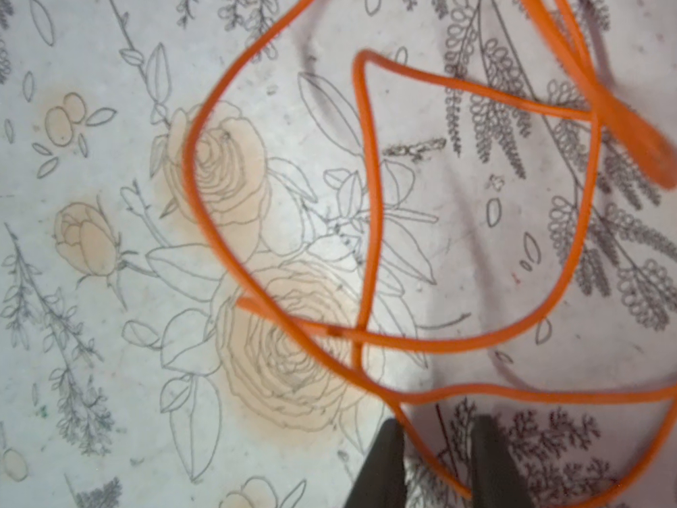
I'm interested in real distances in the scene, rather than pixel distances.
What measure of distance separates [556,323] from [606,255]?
0.64 inches

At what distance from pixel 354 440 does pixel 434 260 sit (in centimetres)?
4.4

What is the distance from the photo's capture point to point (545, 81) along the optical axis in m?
0.078

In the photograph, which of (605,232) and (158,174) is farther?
(158,174)

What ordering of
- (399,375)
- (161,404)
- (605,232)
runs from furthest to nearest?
1. (161,404)
2. (399,375)
3. (605,232)

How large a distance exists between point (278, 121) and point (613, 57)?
0.070m

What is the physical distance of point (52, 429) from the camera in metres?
0.145

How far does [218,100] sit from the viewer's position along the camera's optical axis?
0.346 ft

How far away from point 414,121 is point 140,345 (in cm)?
8.5

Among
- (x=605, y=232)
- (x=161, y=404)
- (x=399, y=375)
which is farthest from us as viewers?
(x=161, y=404)

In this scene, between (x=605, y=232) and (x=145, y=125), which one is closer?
(x=605, y=232)

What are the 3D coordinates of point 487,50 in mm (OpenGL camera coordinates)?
(29, 37, -81)

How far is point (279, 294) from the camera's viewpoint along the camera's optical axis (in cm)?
11.0

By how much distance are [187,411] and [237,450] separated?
0.60 inches

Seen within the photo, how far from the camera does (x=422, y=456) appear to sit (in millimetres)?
105

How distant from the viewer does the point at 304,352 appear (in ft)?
0.364

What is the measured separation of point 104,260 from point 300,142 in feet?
0.193

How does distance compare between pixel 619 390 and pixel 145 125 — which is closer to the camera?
pixel 619 390

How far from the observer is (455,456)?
0.102 meters

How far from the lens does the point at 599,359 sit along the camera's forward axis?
0.281 ft

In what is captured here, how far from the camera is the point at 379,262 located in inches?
3.90

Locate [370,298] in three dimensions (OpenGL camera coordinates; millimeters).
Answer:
(8, -9, -102)

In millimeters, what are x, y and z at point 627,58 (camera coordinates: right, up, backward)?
(53, 33, -71)
